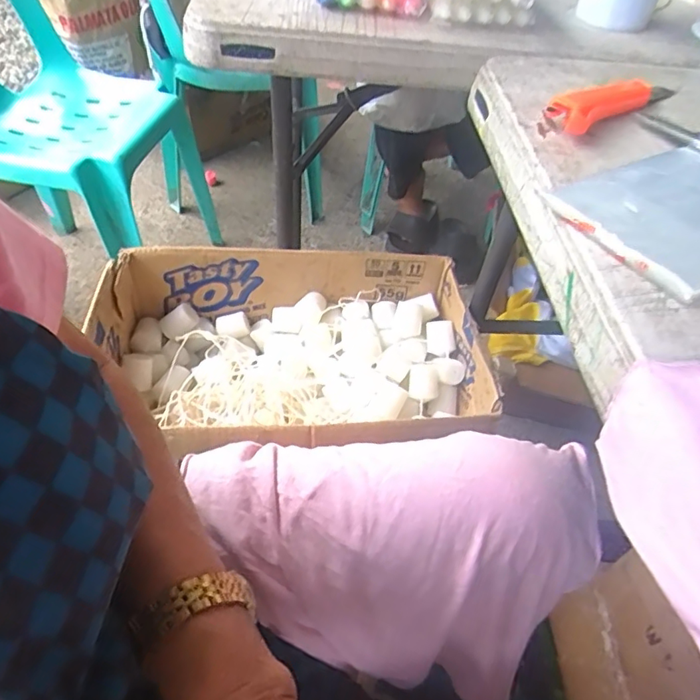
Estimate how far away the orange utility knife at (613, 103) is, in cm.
43.5
